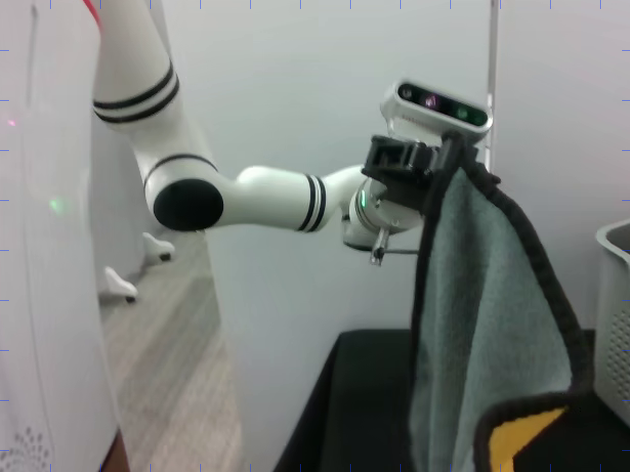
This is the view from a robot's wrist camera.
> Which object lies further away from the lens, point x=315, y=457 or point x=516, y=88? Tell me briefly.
The more distant is point x=315, y=457.
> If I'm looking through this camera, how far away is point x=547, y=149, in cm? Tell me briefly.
The depth is 73.4 centimeters.
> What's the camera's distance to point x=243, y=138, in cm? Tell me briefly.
77.8 centimeters or so.
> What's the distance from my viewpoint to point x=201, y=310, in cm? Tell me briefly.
About 234.4 centimeters.
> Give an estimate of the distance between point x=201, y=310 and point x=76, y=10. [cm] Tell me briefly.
Somewhere around 208.6 centimeters.
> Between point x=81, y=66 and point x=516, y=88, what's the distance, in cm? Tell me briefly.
52.4 centimeters or so.
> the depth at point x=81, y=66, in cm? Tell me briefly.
Close to 32.6 centimeters.
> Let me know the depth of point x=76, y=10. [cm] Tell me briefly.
It's 31.9 centimeters away.
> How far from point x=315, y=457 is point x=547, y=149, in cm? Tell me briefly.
Looks like 52.4 centimeters.
